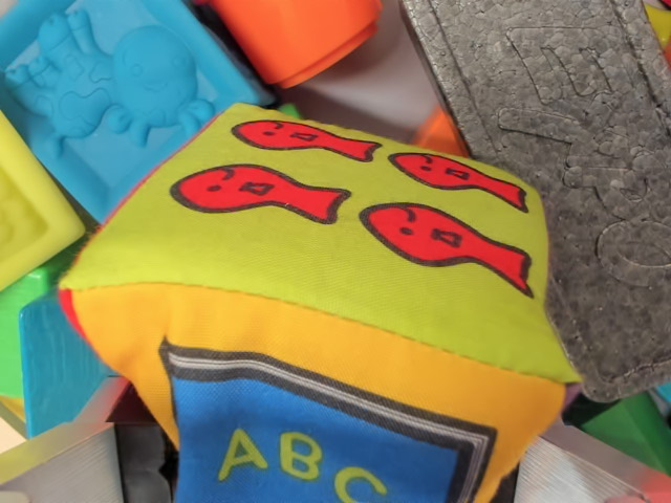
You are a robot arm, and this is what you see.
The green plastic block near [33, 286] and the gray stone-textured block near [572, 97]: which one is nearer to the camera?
Out of the green plastic block near [33, 286] and the gray stone-textured block near [572, 97], closest to the camera is the gray stone-textured block.
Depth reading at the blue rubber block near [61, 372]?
The camera depth at the blue rubber block near [61, 372] is 15.5 cm.
